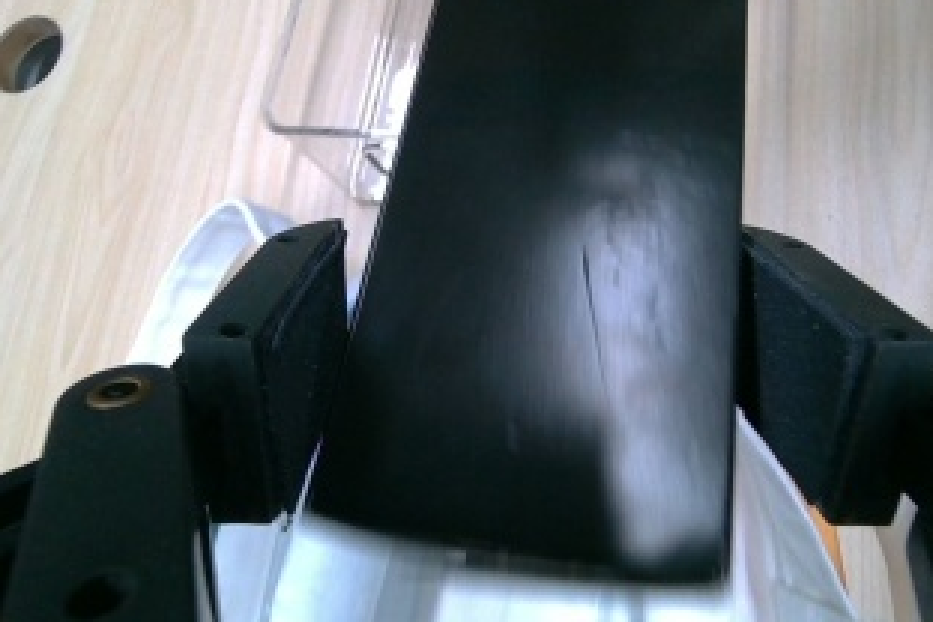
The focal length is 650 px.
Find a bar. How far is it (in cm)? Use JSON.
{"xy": [557, 210], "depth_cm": 9.3}
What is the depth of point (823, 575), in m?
0.17
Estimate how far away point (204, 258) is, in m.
0.28
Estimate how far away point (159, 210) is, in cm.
32.1
